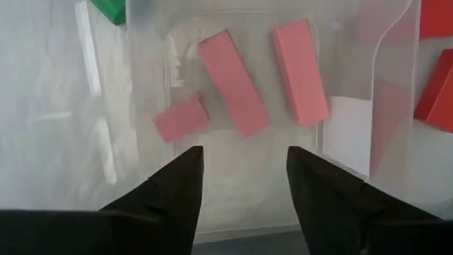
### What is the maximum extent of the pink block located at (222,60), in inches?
2.9in, roughly.

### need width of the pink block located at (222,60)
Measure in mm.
Approximately 23mm.

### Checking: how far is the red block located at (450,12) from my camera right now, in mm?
202mm or so.

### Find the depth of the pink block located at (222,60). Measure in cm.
The pink block located at (222,60) sits about 18.9cm away.

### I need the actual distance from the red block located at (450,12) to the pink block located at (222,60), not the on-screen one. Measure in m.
Around 0.177m.

